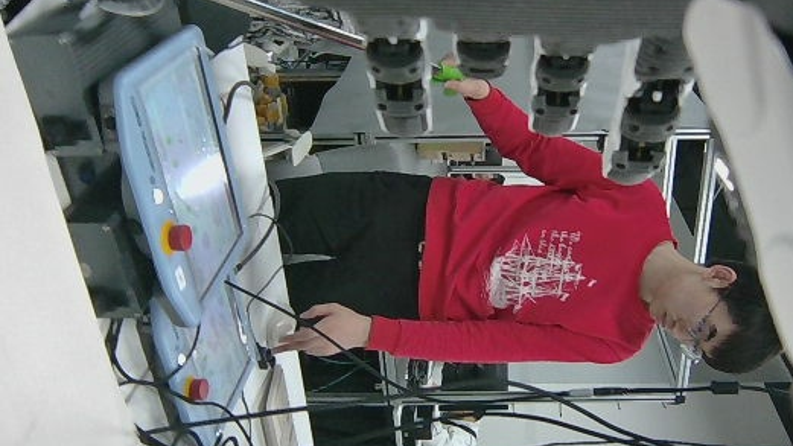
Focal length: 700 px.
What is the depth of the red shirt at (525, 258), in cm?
137.1
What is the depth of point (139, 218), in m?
0.711
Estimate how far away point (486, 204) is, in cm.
140.7
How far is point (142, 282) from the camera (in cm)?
74.2
